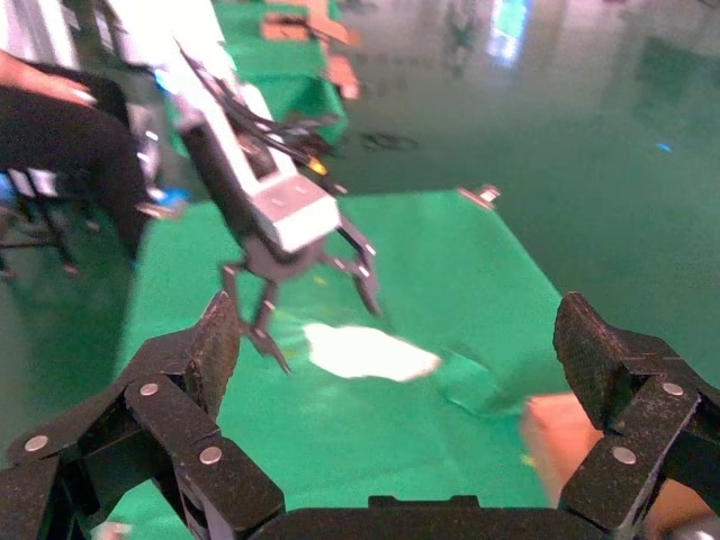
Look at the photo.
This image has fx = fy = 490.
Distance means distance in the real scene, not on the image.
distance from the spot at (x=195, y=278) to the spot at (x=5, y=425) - 979 millimetres
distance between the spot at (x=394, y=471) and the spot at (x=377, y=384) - 111 millimetres
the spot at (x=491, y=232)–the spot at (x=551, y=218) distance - 1284 millimetres
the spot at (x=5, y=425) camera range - 1271 millimetres
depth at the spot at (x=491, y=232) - 849 millimetres
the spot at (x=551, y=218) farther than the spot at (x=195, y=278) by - 1294 millimetres
